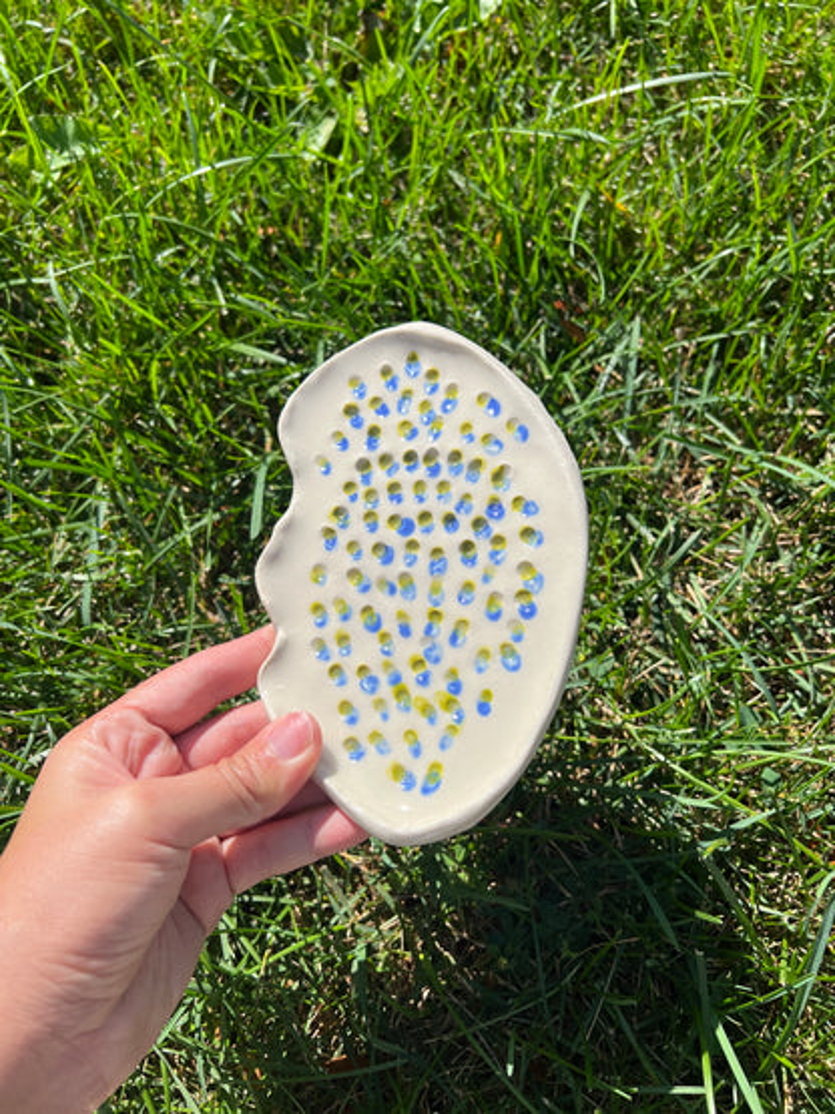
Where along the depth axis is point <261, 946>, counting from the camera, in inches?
22.8 in

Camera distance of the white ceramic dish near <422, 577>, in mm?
510 mm

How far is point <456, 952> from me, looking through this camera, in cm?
56.9 cm

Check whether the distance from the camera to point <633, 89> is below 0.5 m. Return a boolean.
False

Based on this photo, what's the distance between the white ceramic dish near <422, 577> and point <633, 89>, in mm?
248 mm

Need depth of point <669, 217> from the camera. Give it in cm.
62.9 cm

